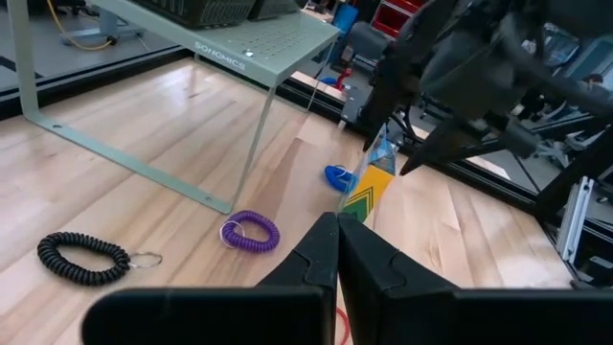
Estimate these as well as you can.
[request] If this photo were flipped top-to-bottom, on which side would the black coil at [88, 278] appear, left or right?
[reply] left
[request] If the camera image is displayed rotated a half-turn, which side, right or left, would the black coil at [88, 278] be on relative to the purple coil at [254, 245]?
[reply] right
